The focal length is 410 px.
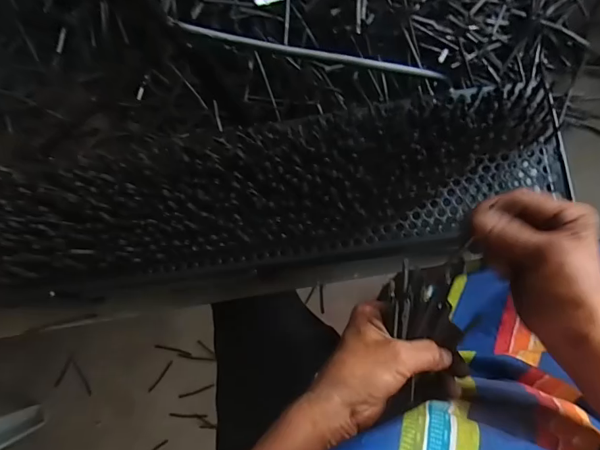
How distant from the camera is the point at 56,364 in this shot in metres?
1.13

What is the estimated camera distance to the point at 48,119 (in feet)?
1.79

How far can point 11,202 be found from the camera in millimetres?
423

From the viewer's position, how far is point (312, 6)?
0.46 metres

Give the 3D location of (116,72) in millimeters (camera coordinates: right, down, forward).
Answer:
(-229, -191, 545)

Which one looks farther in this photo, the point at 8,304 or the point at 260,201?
the point at 8,304

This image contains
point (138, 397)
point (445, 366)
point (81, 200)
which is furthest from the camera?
point (138, 397)

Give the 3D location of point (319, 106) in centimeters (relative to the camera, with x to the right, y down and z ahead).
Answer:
(2.3, -13.1, 46.7)

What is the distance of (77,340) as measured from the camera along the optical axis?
1.13 meters

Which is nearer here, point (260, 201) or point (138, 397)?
point (260, 201)

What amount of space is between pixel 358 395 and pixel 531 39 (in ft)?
1.41

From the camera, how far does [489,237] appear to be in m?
0.28

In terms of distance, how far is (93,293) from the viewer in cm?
47.7

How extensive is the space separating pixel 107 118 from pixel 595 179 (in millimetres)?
585

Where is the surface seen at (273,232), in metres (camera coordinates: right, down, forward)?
(-0.023, 0.008, 0.376)

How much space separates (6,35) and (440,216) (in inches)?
22.70

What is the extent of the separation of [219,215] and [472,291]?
0.958ft

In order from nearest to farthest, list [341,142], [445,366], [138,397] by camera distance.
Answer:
[445,366]
[341,142]
[138,397]

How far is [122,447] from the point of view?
1.11m

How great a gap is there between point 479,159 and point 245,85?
28.1 centimetres

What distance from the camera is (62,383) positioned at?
1.16 meters

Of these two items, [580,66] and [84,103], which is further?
[84,103]

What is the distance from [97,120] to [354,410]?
473mm
